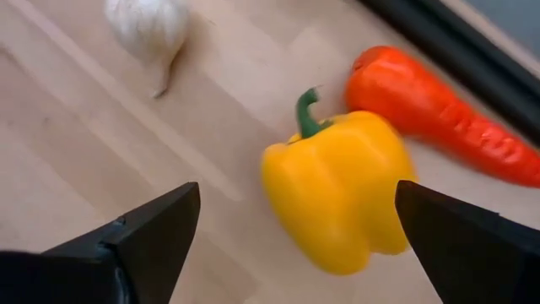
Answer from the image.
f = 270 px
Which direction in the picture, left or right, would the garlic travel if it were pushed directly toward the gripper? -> right
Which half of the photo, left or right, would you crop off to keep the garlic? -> right
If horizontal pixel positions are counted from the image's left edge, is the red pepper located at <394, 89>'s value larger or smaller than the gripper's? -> larger
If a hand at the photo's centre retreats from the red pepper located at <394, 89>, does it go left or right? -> left
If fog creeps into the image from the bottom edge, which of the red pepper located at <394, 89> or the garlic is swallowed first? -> the red pepper
